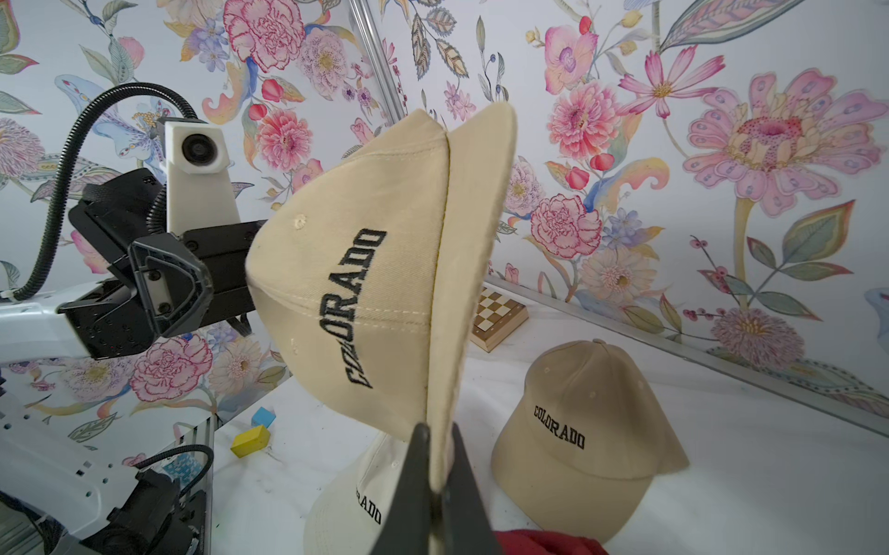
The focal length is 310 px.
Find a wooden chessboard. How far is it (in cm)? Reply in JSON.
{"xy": [501, 313], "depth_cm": 65.2}
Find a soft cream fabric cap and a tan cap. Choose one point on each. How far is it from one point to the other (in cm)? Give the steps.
Soft cream fabric cap: at (350, 509), depth ≈ 40.3 cm
Tan cap: at (588, 440), depth ≈ 38.4 cm
Offset across the image ≈ 31.4 cm
Depth offset = 40.3 - 38.4 = 1.9 cm
Distance = √(offset across the image² + depth offset²) = √(31.4² + 1.9²) = 31.5 cm
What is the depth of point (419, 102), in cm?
78.4
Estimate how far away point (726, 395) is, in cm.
41.4
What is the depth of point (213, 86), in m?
0.648
